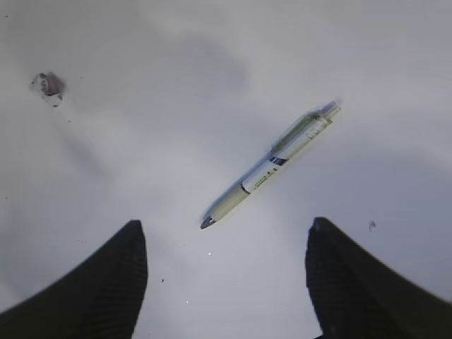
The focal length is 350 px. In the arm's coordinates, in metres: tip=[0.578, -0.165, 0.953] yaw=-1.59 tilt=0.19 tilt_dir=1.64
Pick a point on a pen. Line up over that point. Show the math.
Pen: at (271, 164)
Spot straight below the gripper: (259, 101)
Error right in the image ≈ 0.013 m
Error up in the image ≈ -0.044 m
Image right, in the arm's axes = (cos(yaw), sin(yaw)) = (cos(-1.59), sin(-1.59)) = (-0.019, -1.000)
Image up, in the arm's axes = (-sin(yaw), cos(yaw)) = (1.000, -0.019)
Move = error right · image right + error up · image up = 0.013 · (-0.019, -1.000) + (-0.044) · (1.000, -0.019) = (-0.044, -0.012) m
Goal = tip + move = (0.578, -0.165) + (-0.044, -0.012) = (0.534, -0.177) m
Distance to move = √((-0.044)² + (-0.012)²) = 0.046 m
Lined up to begin with (within 0.02 m)? 0.046 ≥ 0.02, so no
